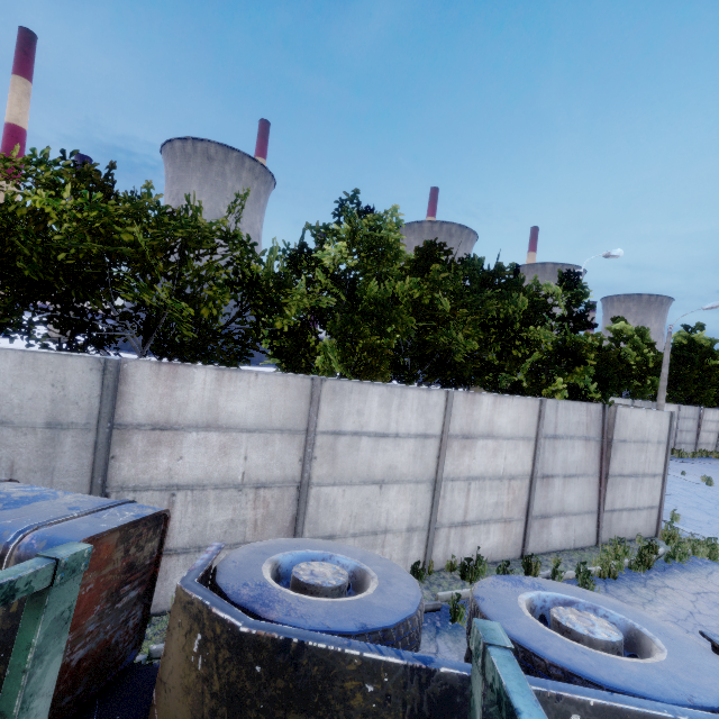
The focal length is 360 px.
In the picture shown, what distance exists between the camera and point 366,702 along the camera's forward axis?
1.40 m

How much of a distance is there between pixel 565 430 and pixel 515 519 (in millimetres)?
2627

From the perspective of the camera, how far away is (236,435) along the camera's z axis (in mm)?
5625

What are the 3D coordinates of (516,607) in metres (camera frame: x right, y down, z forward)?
(0.93, 1.48, 2.14)

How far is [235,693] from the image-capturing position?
4.74 ft

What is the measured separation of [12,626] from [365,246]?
7.65 meters

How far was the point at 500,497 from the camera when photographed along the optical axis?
799 centimetres

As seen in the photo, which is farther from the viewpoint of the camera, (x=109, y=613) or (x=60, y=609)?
(x=109, y=613)

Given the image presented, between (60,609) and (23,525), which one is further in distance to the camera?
(23,525)

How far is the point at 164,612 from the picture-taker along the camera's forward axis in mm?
5336

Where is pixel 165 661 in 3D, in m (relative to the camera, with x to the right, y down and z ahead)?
(-0.91, 1.42, 1.69)

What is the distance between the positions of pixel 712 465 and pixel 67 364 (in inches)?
1358

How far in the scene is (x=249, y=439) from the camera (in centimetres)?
571

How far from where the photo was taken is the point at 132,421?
16.5 ft

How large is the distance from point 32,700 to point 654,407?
106 ft

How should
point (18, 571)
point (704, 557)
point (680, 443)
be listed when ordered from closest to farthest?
point (18, 571) → point (704, 557) → point (680, 443)

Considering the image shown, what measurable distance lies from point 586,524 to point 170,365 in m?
10.5

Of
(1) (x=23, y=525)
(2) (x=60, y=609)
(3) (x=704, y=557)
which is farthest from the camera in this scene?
(3) (x=704, y=557)

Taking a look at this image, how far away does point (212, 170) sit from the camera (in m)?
73.4

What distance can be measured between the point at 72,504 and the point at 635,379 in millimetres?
34669

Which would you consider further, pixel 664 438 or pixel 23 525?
pixel 664 438

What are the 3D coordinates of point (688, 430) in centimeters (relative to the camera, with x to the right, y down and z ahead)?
(2491, 541, 2725)

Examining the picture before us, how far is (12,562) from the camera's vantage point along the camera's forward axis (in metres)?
1.58
